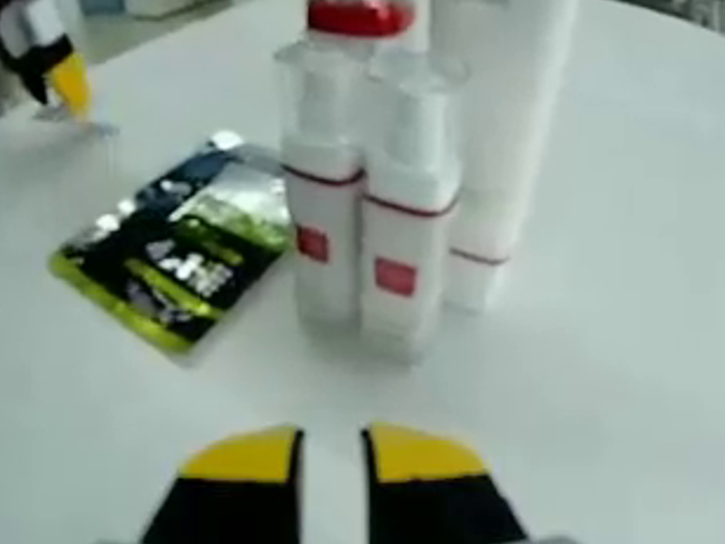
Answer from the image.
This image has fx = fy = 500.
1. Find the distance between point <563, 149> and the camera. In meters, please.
0.349 m.
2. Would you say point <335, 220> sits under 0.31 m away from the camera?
Yes.
